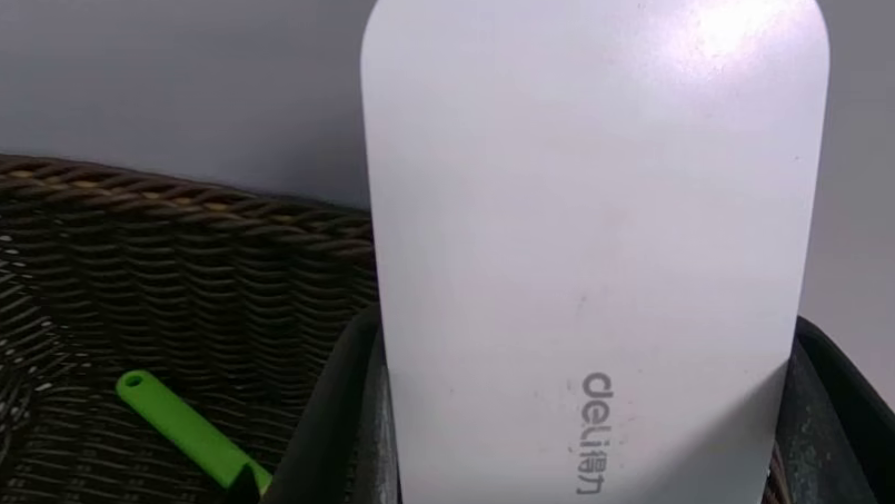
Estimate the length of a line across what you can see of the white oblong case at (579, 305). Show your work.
Actual size ≈ 7.0 cm
Opposite edges: (380, 305), (798, 305)
Apparent size = 798 - 380 = 418 px
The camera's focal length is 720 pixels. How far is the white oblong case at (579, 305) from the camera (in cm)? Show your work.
Depth = focal length * actual size / apparent size = 720 * 7.0 / 418 = 12.1 cm
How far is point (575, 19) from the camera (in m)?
0.101
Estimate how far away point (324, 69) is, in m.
0.191
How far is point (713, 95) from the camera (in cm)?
10.6
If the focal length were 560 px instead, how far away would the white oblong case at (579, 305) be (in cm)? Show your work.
Depth = focal length * actual size / apparent size = 560 * 7.0 / 418 = 9.4 cm
